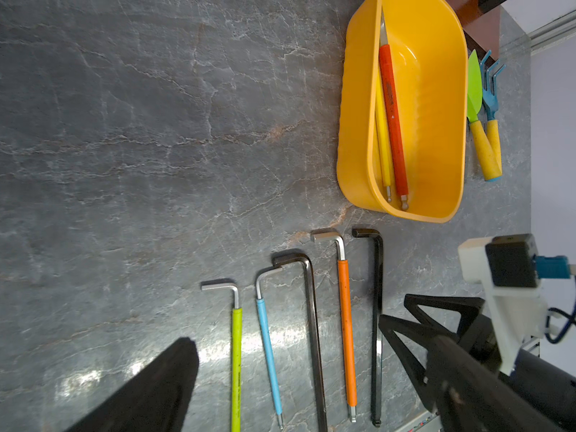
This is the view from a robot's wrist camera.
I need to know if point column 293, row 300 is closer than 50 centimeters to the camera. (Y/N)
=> Y.
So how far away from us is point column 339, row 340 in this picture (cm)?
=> 27.5
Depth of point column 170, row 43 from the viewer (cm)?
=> 20.0
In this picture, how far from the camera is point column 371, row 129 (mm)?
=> 210
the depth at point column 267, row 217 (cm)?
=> 23.6
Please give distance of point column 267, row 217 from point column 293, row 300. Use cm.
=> 8.4
